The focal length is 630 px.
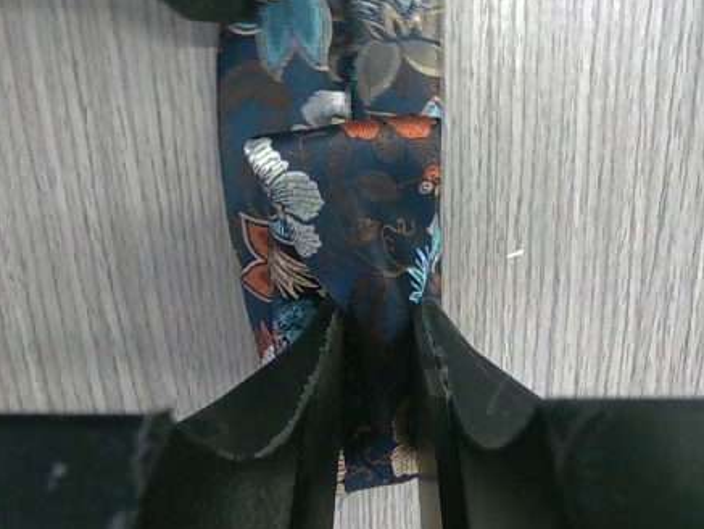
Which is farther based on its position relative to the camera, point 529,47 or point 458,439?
point 529,47

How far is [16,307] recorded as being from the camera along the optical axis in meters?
0.165

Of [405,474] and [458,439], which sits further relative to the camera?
[405,474]

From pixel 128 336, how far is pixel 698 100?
15.0 cm

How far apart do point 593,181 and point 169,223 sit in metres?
0.102

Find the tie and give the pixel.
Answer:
[340,115]

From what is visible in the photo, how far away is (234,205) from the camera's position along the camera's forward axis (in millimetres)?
144

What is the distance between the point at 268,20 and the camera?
0.124m

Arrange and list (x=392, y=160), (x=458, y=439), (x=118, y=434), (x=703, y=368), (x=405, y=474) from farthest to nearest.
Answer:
(x=703, y=368) → (x=405, y=474) → (x=392, y=160) → (x=458, y=439) → (x=118, y=434)

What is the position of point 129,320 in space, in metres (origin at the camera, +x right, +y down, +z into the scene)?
(-0.056, 0.014, 0.165)

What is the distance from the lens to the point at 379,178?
0.117 m

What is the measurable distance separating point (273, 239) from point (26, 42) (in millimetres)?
71

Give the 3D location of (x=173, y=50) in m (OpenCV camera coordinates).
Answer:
(-0.040, -0.048, 0.141)

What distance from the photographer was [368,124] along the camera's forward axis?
11.7 cm

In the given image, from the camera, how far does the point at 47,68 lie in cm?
14.4

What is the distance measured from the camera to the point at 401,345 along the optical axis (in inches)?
5.08

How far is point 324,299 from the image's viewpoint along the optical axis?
13.4cm

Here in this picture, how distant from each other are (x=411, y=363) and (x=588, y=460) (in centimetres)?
9.9
